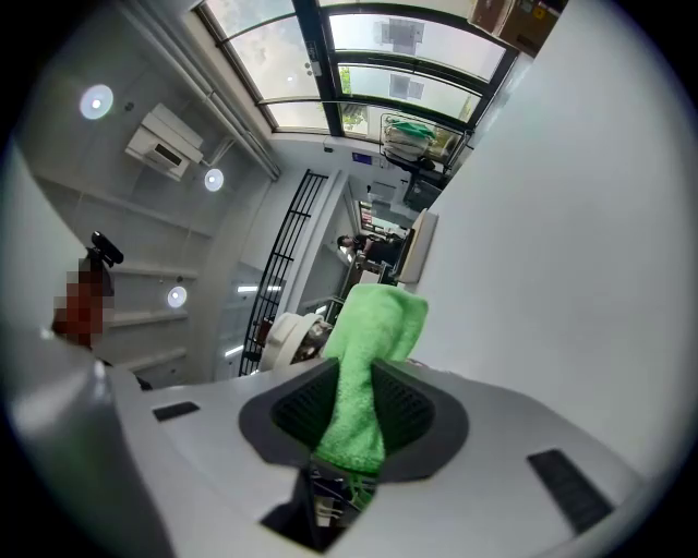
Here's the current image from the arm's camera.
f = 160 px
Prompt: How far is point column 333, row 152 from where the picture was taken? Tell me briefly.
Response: Approximately 3.37 meters.

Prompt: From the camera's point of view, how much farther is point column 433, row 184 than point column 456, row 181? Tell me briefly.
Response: 2.62 meters.

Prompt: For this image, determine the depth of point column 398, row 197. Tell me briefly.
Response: Roughly 3.94 meters from the viewpoint.

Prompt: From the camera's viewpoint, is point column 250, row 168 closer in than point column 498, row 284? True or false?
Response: false

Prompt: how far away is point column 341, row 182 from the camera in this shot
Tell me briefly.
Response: Roughly 4.07 meters from the viewpoint.

